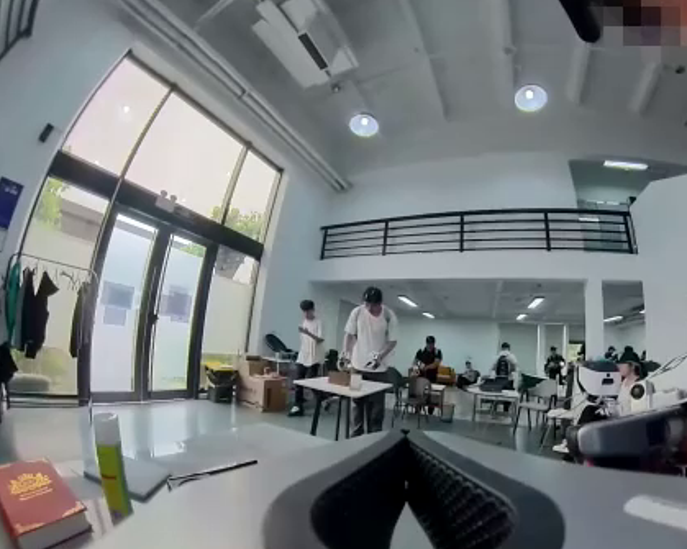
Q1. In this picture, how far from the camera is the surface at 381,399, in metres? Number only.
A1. 2.38

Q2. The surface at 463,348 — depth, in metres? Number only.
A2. 6.21

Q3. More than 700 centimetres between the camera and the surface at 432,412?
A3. no

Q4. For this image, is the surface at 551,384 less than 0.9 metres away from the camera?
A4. no

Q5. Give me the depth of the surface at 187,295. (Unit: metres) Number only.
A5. 3.57

